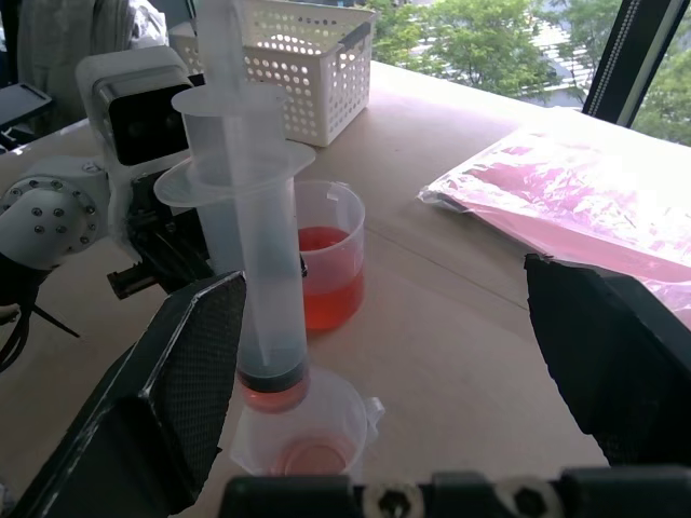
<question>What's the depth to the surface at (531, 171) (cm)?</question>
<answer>Around 52.4 centimeters</answer>
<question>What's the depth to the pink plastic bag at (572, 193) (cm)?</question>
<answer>Around 48.9 centimeters</answer>
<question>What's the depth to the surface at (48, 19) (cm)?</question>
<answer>Around 105.2 centimeters</answer>
